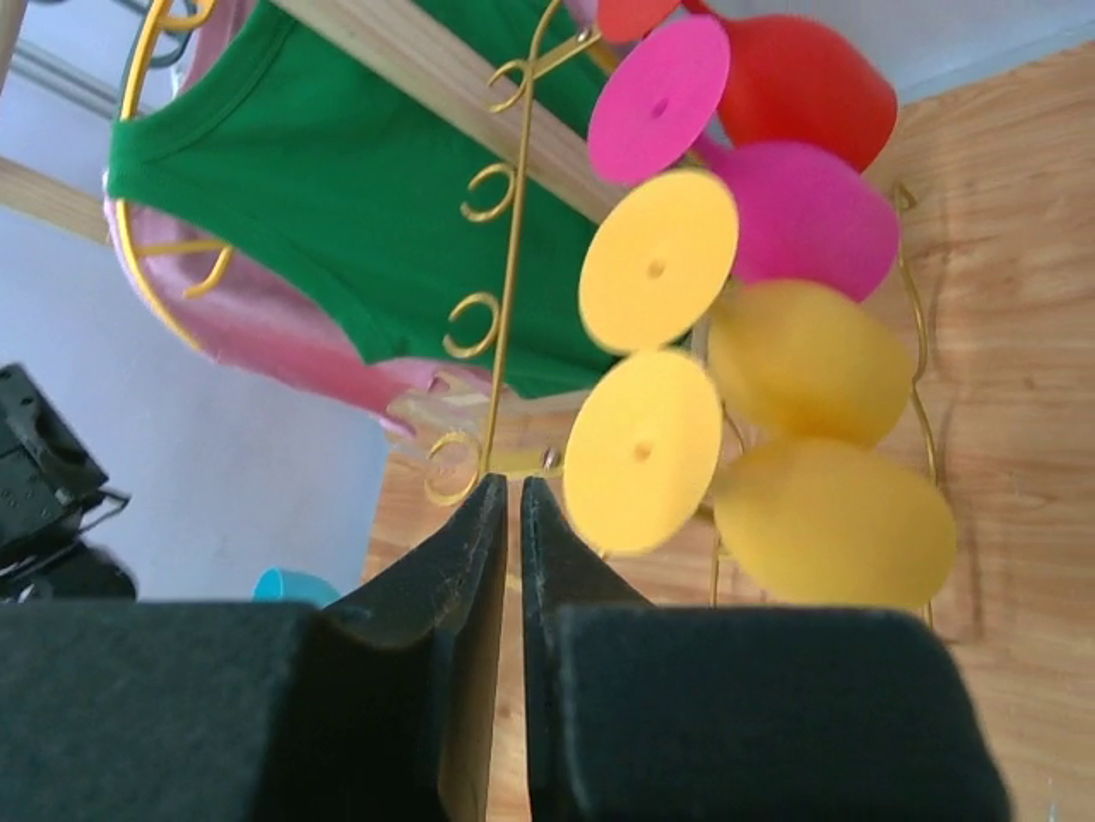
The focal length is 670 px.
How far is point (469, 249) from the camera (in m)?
0.505
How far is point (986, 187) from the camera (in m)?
0.504
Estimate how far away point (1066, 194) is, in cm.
46.5
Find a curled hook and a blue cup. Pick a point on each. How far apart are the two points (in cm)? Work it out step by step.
Curled hook: at (491, 170), depth ≈ 48.5 cm
Blue cup: at (279, 583), depth ≈ 80.1 cm
Offset in the image plane ≈ 47.7 cm
Depth offset = 80.1 - 48.5 = 31.6 cm
Distance = sqrt(offset in the image plane^2 + depth offset^2) = sqrt(47.7^2 + 31.6^2) = 57.2 cm
